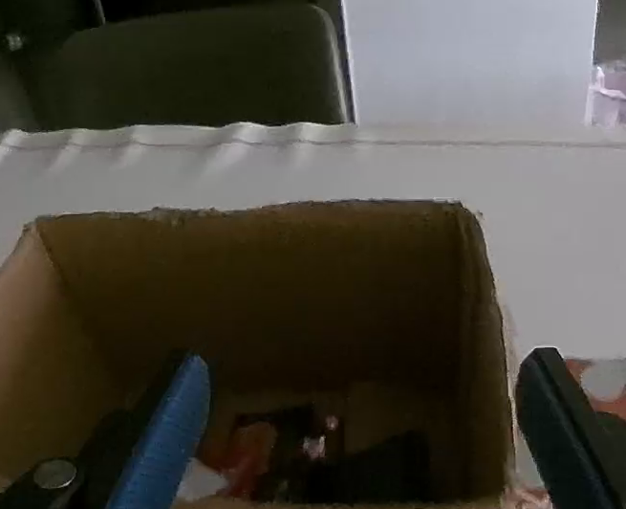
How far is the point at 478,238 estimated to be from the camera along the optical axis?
0.238 meters

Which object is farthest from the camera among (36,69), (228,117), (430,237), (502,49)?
(36,69)

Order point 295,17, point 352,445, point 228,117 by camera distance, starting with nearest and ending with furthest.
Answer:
point 352,445, point 295,17, point 228,117

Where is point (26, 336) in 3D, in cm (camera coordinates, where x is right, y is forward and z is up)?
(-14.9, 28.0, -4.5)

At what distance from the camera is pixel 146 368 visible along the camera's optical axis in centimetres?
36.5

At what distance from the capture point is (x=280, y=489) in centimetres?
29.5

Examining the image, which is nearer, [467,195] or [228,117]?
[467,195]

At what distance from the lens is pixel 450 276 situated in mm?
280

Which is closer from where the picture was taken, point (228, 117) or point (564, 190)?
point (564, 190)

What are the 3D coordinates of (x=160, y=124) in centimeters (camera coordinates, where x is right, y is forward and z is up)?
(-18.4, 67.4, 15.1)

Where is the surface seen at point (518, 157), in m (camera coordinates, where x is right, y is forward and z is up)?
(0.190, 0.517, 0.088)

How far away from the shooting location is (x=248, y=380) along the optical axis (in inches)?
14.06

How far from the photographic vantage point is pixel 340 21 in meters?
1.279

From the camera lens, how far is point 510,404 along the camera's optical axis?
177 mm

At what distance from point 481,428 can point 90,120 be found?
0.627m

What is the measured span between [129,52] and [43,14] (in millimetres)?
1170

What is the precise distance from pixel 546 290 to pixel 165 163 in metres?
0.397

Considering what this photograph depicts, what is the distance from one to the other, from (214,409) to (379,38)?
3.695 ft

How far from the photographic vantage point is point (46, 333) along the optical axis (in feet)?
0.975

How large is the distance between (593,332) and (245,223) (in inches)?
9.71

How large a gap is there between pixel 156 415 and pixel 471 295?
186mm

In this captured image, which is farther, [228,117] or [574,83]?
[574,83]

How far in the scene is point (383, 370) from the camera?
1.101 feet
